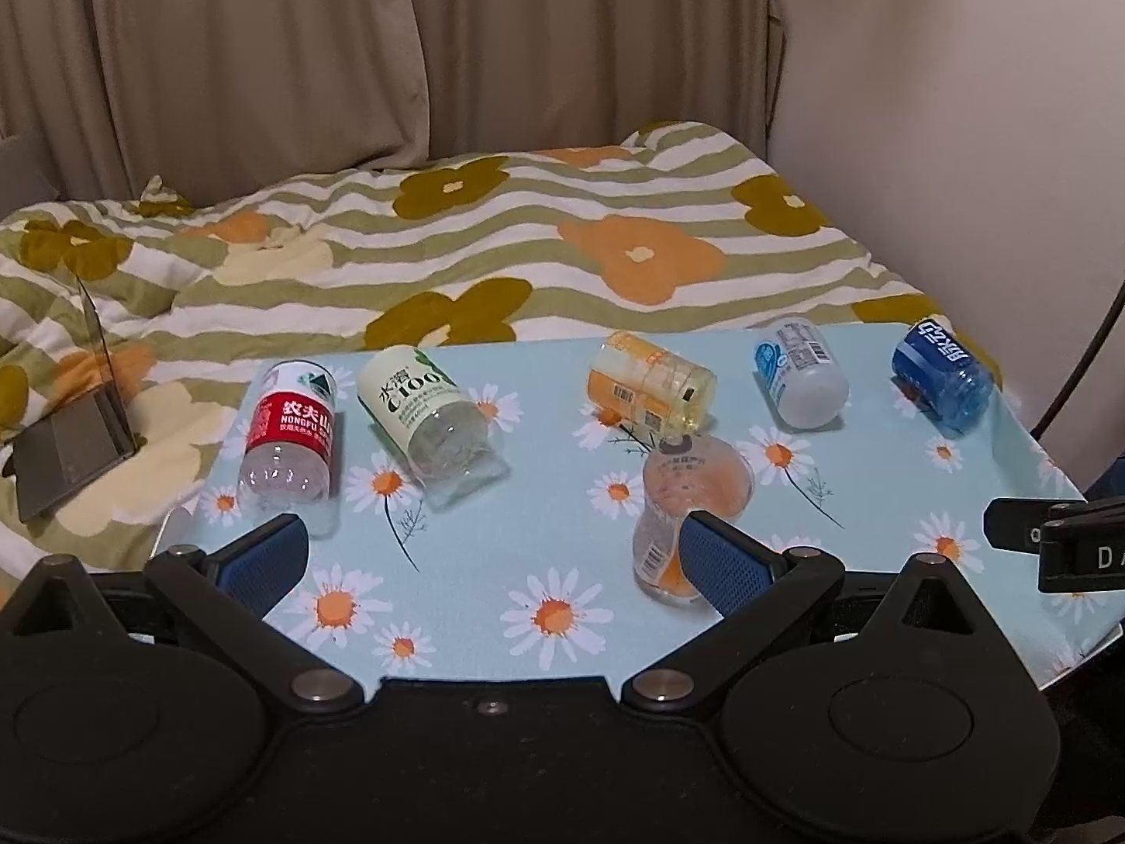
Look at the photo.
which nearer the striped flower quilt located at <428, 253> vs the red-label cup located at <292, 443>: red-label cup
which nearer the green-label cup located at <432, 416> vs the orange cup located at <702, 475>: orange cup
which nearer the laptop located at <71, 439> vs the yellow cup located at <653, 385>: yellow cup
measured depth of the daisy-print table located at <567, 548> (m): 0.348
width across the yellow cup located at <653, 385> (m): 0.056
